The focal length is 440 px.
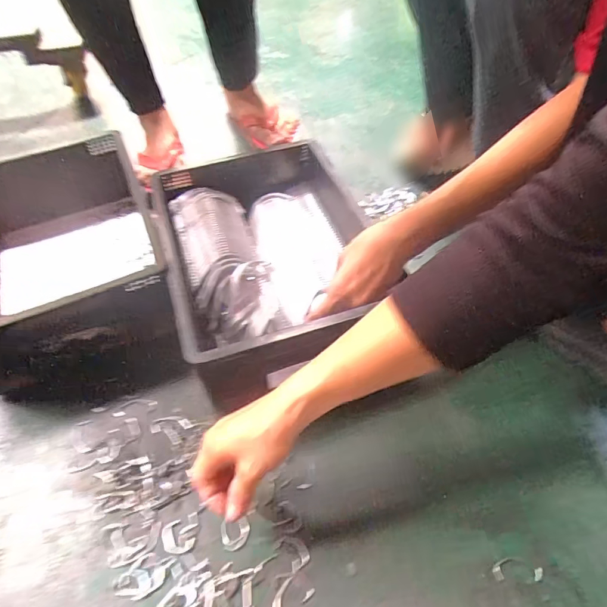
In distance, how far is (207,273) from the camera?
526mm

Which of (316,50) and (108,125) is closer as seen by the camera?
(108,125)

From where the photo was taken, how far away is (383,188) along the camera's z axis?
2.466 feet

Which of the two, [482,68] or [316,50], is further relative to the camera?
[316,50]

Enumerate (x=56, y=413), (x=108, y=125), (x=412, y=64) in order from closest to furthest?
(x=56, y=413), (x=108, y=125), (x=412, y=64)

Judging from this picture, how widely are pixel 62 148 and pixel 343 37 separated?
2.877 ft

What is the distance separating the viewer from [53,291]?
2.000 ft

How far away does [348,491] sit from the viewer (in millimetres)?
446

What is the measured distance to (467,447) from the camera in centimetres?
47.4

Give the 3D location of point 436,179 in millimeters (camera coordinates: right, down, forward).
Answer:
(230, -214, 756)

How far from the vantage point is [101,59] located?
2.290 ft

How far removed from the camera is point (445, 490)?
447 mm

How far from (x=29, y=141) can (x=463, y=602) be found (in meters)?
1.026

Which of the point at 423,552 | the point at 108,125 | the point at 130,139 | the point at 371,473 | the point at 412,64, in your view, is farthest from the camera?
the point at 412,64

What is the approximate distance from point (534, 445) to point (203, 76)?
1031 millimetres

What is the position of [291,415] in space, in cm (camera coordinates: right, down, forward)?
(-0.9, 8.6, 33.4)

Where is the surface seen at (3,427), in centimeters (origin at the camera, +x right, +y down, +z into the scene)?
(-33.9, 14.1, 49.5)

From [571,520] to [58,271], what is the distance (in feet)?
2.282

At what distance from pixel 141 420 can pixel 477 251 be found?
0.397 meters

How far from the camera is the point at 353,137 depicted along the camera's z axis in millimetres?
853

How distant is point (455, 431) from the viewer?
484 millimetres

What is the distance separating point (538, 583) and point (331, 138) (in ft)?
2.465

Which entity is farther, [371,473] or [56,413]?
[56,413]
